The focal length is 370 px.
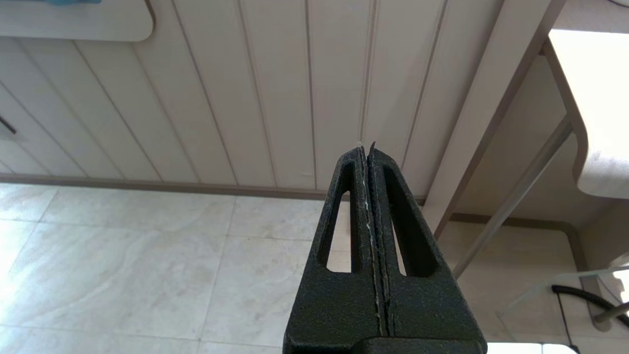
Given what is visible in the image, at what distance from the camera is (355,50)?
2.246 feet

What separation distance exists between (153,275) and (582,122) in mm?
1010

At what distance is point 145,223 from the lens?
1.086m

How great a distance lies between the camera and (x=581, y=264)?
3.217 ft

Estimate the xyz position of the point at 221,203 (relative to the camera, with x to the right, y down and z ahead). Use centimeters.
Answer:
(-27.6, 7.9, 110.4)

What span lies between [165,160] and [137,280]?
0.330 meters

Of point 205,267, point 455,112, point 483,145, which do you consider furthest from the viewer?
point 205,267

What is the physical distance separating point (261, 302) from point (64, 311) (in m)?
0.515

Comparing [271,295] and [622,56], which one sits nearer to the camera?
[622,56]

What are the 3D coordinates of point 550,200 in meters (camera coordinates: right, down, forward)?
(0.653, 0.066, 0.968)

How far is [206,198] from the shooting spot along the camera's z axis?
1115mm

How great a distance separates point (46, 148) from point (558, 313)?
4.777ft

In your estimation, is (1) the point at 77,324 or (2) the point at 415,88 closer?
(2) the point at 415,88

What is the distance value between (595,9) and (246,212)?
2.982 ft

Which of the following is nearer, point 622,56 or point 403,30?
point 622,56

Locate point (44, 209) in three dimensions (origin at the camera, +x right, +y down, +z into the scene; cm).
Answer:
(-83.0, 9.9, 115.7)

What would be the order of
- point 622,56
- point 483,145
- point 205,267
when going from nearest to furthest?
point 622,56 → point 483,145 → point 205,267

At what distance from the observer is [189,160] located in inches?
40.16

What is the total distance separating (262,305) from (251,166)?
14.38 inches

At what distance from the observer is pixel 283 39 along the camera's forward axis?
26.83 inches

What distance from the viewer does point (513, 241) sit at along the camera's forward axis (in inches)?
40.34

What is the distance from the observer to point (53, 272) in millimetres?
1042

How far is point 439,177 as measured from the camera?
0.904m
